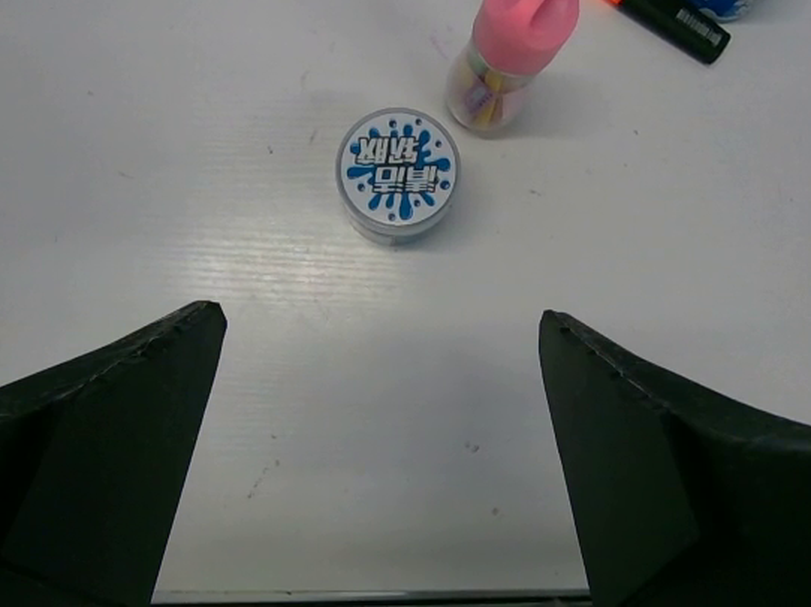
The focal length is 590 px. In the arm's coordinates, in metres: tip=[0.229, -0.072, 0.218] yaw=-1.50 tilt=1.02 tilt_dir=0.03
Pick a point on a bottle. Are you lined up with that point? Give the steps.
Bottle: at (528, 12)
Going straight down, the gripper lands at: (368, 327)
Error right in the picture ≈ 0.063 m
Error up in the picture ≈ 0.128 m
Picture right, in the arm's axes = (cos(yaw), sin(yaw)) = (cos(-1.50), sin(-1.50)) = (0.071, -0.997)
Picture up, in the arm's axes = (-sin(yaw), cos(yaw)) = (0.997, 0.071)
Move = error right · picture right + error up · picture up = 0.063 · (0.071, -0.997) + 0.128 · (0.997, 0.071) = (0.132, -0.054) m
Goal = tip + move = (0.229, -0.072) + (0.132, -0.054) = (0.361, -0.126) m
Distance to move = √(0.132² + (-0.054)²) = 0.143 m
Lined up (within 0.02 m)? 0.143 ≥ 0.02, so no
